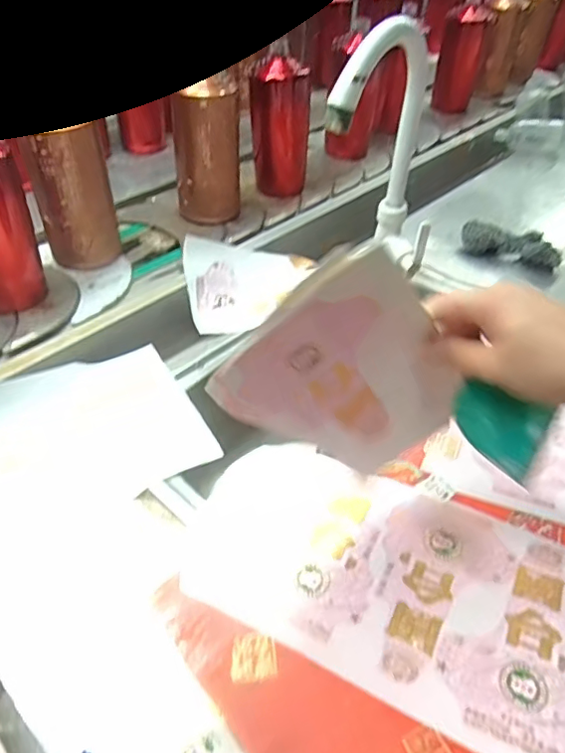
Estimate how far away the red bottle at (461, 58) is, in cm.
104.2
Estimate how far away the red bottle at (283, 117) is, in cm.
76.3
